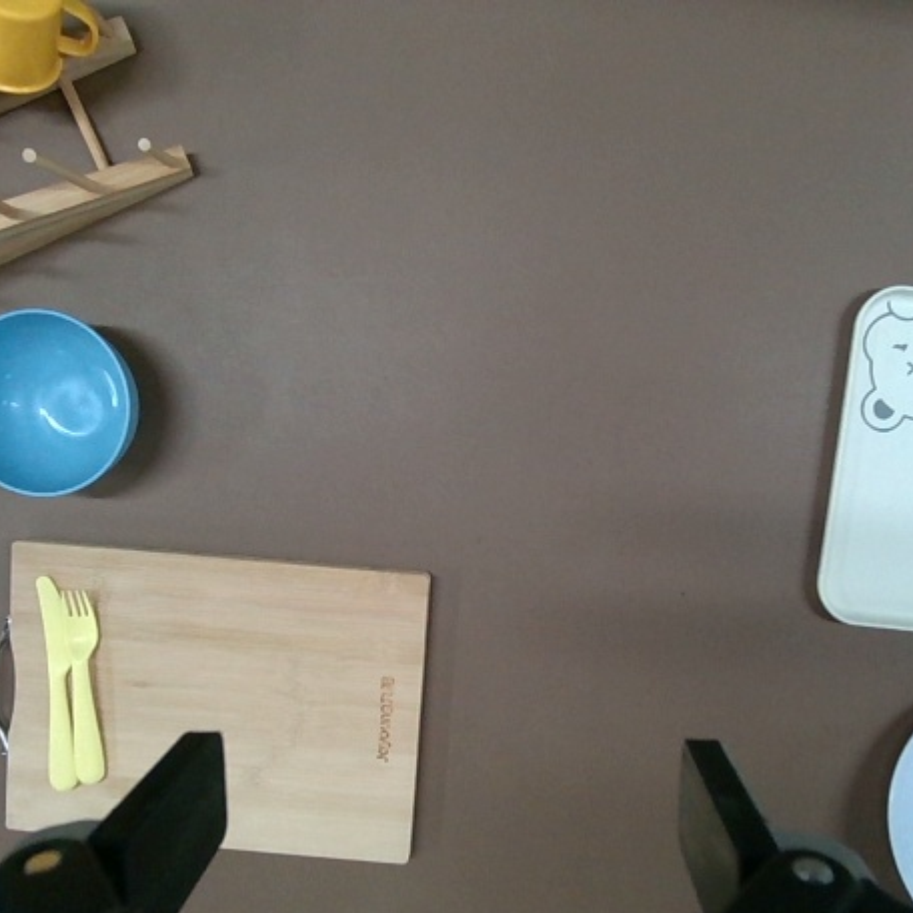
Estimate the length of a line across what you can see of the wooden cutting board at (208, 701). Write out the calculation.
True span ≈ 32.2 cm
Edges: (17, 686), (418, 719)
Span in pixels = √((418 − 17)² + (719 − 686)²) = 402 px
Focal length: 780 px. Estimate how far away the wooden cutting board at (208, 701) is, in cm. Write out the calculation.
Distance = focal length × true span ÷ span in pixels = 780 × 32.2 ÷ 402 = 62.5 cm
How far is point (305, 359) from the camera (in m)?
0.604
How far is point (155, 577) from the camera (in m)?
0.607
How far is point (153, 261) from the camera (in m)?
0.597
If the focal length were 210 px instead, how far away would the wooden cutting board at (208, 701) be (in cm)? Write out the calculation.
Distance = focal length × true span ÷ span in pixels = 210 × 32.2 ÷ 402 = 16.8 cm
